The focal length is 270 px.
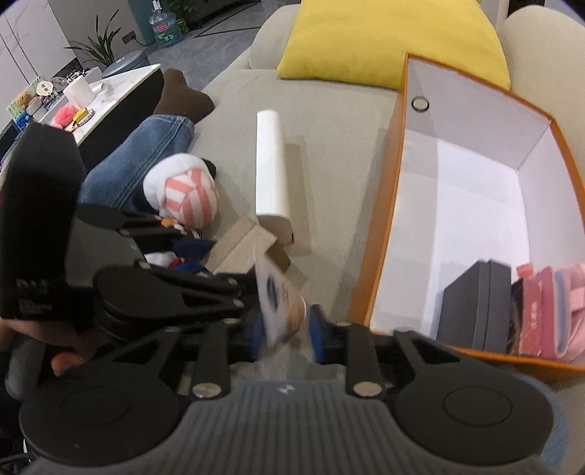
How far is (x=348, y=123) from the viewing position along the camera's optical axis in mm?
381

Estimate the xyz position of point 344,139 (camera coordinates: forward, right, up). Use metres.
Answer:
(0.365, 0.076, 0.154)

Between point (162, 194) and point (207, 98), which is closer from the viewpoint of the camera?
point (162, 194)

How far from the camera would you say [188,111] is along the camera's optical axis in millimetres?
433

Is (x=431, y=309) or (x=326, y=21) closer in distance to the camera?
(x=431, y=309)

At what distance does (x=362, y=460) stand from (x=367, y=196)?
306 mm

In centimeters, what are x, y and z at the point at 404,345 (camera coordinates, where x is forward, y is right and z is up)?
(7.5, 3.5, -3.1)

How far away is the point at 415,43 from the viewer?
31.1 cm

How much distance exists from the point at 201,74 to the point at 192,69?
185mm

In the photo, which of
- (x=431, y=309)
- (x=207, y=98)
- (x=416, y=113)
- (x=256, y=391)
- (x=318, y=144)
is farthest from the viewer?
(x=207, y=98)

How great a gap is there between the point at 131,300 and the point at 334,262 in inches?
8.32

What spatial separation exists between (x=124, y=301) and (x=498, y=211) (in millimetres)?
382

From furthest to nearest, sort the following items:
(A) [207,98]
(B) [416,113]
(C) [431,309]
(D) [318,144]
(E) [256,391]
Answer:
(A) [207,98], (D) [318,144], (B) [416,113], (C) [431,309], (E) [256,391]

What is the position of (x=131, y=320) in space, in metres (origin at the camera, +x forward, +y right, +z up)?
(0.101, -0.070, -0.033)

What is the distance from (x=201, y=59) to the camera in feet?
5.533

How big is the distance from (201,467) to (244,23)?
3056 mm

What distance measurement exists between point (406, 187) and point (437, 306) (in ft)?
0.463

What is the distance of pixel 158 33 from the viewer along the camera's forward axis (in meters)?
1.937

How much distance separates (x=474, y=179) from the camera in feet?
0.956

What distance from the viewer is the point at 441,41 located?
0.963 feet

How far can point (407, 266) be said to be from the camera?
0.842 feet

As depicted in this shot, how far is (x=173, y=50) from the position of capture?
1.978m

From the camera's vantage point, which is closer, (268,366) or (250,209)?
(268,366)
